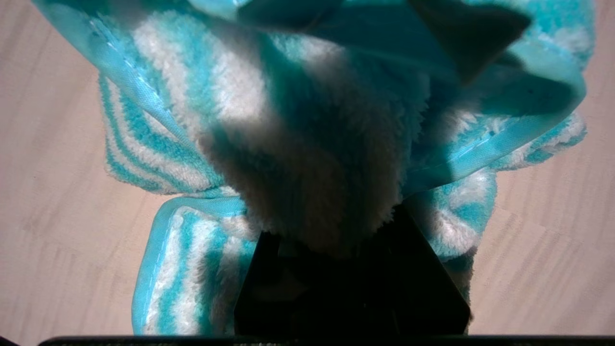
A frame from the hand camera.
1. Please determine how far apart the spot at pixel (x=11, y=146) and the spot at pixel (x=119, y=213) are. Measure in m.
about 0.066 m
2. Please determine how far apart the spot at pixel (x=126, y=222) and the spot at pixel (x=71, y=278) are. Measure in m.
about 0.041 m
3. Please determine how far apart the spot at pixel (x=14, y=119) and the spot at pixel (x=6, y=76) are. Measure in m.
about 0.021 m
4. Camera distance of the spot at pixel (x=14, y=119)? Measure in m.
about 0.151 m
